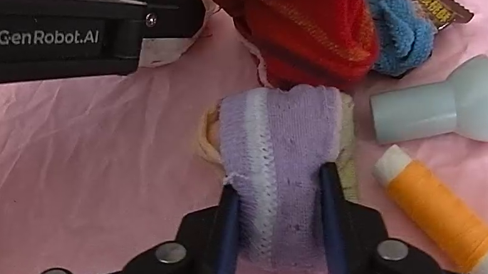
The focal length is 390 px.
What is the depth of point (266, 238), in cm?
9.8
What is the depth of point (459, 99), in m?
0.125
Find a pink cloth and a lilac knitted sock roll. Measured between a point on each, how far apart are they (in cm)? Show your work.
Pink cloth: pixel (74, 190), depth ≈ 13.1 cm
Lilac knitted sock roll: pixel (279, 137), depth ≈ 10.7 cm
Gap in the image plane ≈ 8.4 cm
Depth gap = 13.1 − 10.7 = 2.4 cm
Distance = √(gap in the image plane² + depth gap²) = √(8.4² + 2.4²) = 8.7 cm
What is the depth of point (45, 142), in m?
0.145
